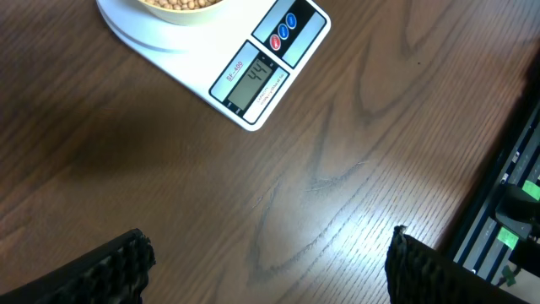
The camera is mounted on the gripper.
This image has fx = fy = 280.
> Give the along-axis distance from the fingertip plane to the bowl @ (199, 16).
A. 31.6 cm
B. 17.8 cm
B
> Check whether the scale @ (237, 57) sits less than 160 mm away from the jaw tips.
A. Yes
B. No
B
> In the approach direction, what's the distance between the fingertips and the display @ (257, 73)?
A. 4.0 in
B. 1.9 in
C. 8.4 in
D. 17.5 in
C
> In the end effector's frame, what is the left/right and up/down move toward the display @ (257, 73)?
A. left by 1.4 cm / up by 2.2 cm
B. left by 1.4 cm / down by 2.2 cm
A
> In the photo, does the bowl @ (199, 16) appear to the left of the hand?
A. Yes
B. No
A
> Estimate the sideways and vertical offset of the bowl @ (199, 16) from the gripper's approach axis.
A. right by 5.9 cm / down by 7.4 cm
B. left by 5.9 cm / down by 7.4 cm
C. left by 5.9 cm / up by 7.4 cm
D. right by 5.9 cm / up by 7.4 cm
C
